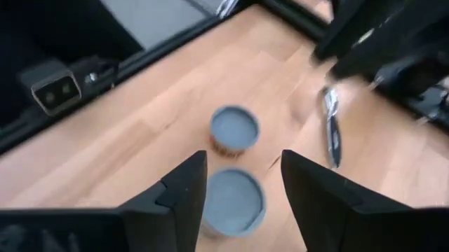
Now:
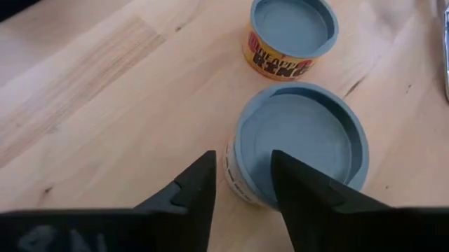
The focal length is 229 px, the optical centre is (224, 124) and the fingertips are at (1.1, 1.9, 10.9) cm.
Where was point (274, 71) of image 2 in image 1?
[225, 154]
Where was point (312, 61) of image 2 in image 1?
[246, 149]
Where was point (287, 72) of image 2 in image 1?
[233, 155]
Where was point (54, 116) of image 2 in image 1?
[89, 186]
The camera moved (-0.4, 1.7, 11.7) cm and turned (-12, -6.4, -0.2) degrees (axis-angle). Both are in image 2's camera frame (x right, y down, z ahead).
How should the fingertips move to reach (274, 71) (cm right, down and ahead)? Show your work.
Same point in image 1: (225, 154)
Lens distortion: small
Corrected for the turn = (225, 154) rotated by (12, 6.4, 0.2) degrees = (251, 106)
Parallax in y = 106 - 71 = 35 px
Pixels from centre = 106 - 124 = -18 px
Depth = (focal length * move down - pixels from centre * move ahead) / parallax = (229 * 1.7 - (-18) * 11.7) / 35 = (389.3 - (-210.6)) / 35 = 599.9 / 35 = 17.1 cm
Right of the camera = (x - centre x) * depth / focal length = (274 - 224) * 17.1 / 229 = 3.7 cm
Down from the camera = (y - centre y) * depth / focal length = (71 - 124) * 17.1 / 229 = -4.0 cm
Offset = (right, down, depth) - fingertips = (3.7, -4.0, 17.1) - (1.1, 1.9, 10.9) = (2.6, -5.9, 6.2) cm
Between the fingers? no
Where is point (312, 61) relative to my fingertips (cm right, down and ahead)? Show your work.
Same point in image 1: (246, 149)
Lens distortion: small
Corrected for the turn = (246, 149) rotated by (12, 6.4, 0.2) degrees = (272, 101)
Parallax in x = 272 - 312 = -40 px
Pixels from centre = 272 - 224 = 48 px
Depth = (focal length * move right - pixels from centre * move ahead) / parallax = (229 * (-0.4) - 48 * 11.7) / (-40) = (-91.6 - 561.6) / (-40) = -653.2 / (-40) = 16.3 cm
Right of the camera = (x - centre x) * depth / focal length = (312 - 224) * 16.3 / 229 = 6.3 cm
Down from the camera = (y - centre y) * depth / focal length = (61 - 124) * 16.3 / 229 = -4.5 cm
Offset = (right, down, depth) - fingertips = (6.3, -4.5, 16.3) - (1.1, 1.9, 10.9) = (5.2, -6.4, 5.4) cm
Between the fingers? no
